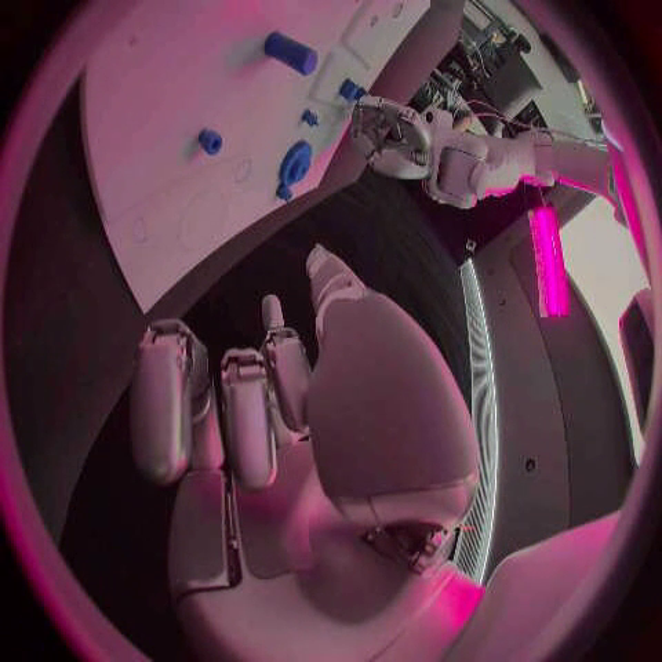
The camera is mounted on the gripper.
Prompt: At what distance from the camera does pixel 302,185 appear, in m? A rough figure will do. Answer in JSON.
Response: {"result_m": 0.32}

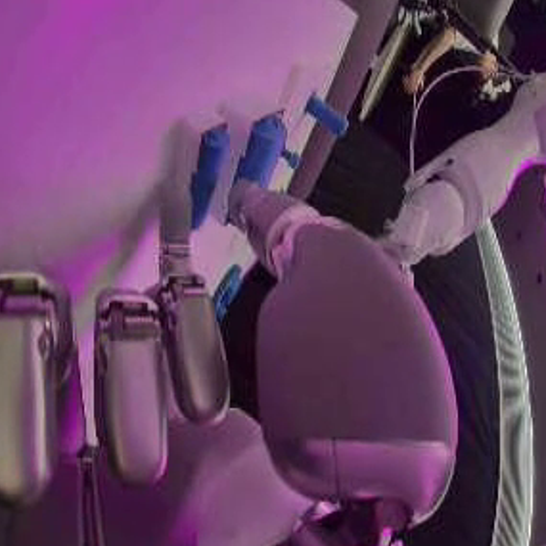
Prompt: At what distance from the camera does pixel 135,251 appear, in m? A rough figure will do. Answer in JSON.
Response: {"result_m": 0.12}

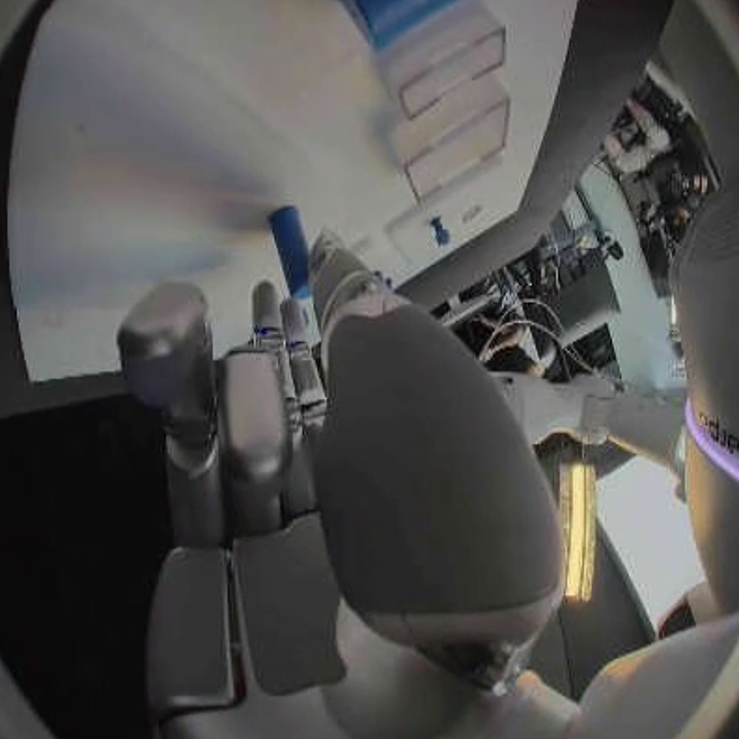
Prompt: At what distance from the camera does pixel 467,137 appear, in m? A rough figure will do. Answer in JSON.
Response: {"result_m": 0.11}

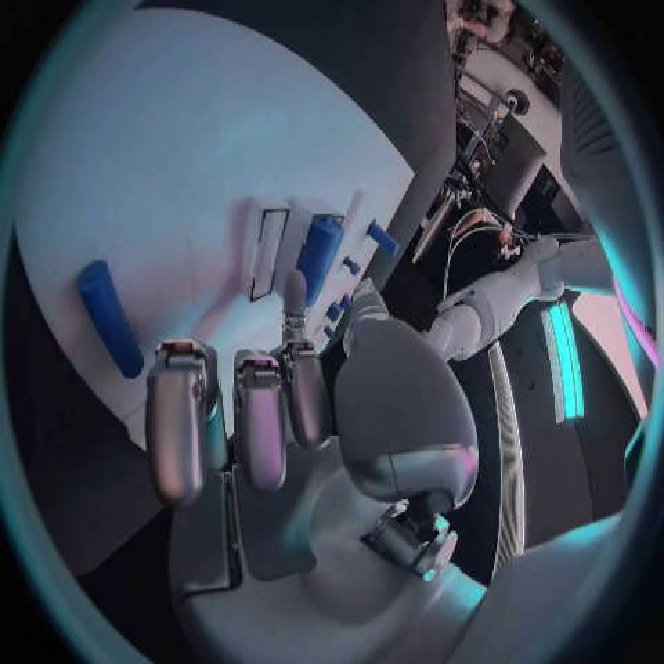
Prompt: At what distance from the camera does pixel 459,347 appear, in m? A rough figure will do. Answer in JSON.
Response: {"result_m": 0.30}

